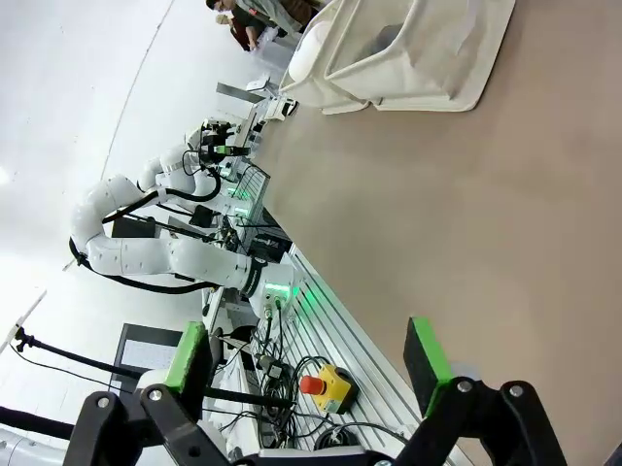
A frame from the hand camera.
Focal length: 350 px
[request] Estimate the camera's range to the spot at (140, 425). Use cm. Answer in JSON.
[reply] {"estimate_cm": 8.4}
[request] Estimate the camera's range to the spot at (521, 356). Use cm. Answer in JSON.
[reply] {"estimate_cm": 24.5}
[request] Estimate the camera's range to the spot at (20, 204). Use cm. Answer in JSON.
[reply] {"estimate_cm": 373.1}
